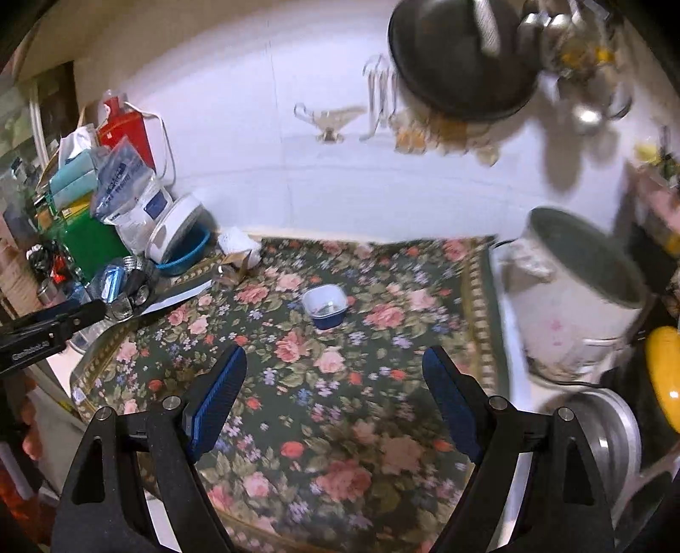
> Let me know how far beyond pixel (363, 403) pixel (345, 284) sits along the viewing direction.
A) 18 cm
B) 31 cm
A)
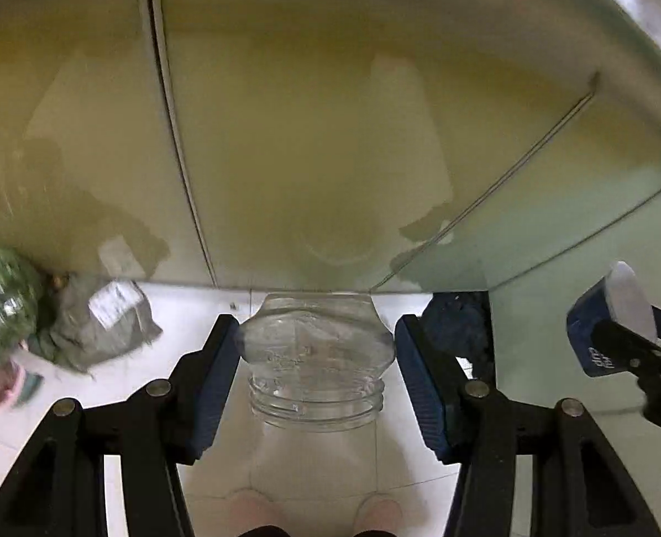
> Let me know how far beyond pixel (557, 78) pixel (443, 133) sits along the viewing direction.
A) 12 cm
B) 8 cm
B)
